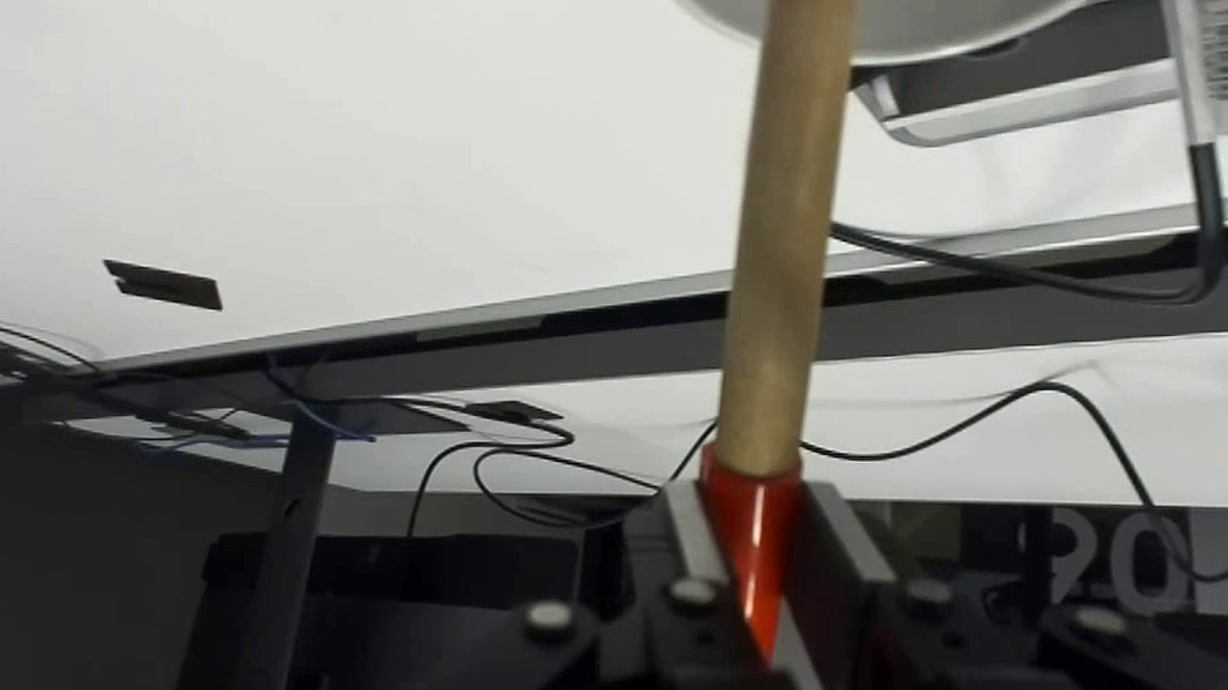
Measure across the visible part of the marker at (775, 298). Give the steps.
Actual span ≈ 1.4 cm
Edges: (730, 293), (821, 304)
Apparent span = √((821 - 730)² + (304 - 293)²) = 92 px
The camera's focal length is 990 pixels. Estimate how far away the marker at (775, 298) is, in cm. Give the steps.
Distance = focal length · actual span / apparent span = 990 · 1.4 / 92 = 15.1 cm
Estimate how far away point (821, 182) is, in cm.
14.9
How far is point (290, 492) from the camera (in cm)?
112.5
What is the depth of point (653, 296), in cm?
62.0
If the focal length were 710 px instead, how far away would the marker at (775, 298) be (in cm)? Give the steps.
Distance = focal length · actual span / apparent span = 710 · 1.4 / 92 = 10.8 cm
